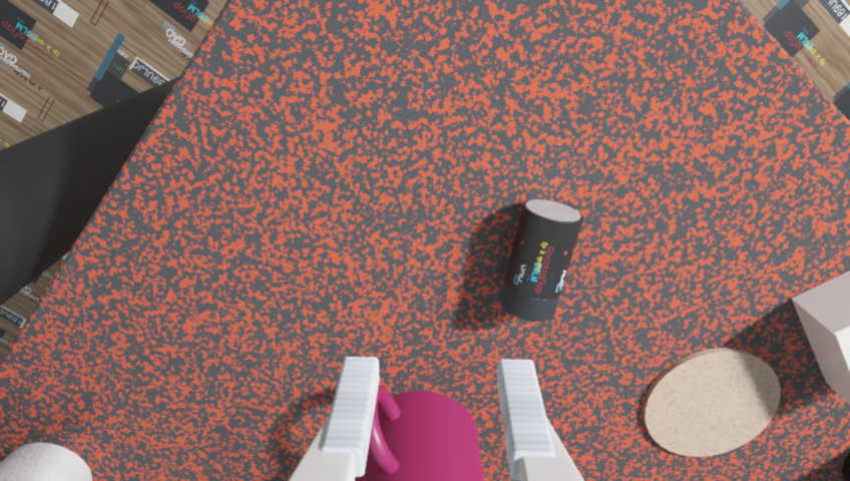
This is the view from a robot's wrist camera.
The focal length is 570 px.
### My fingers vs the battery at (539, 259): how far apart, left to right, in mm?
53 millimetres right, approximately.

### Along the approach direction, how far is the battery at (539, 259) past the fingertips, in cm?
15.6 centimetres from the fingertips.

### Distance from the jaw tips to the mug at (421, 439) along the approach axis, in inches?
Around 5.6 inches forward.

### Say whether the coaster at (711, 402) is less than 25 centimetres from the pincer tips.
No.

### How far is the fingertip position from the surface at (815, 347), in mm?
327 millimetres.

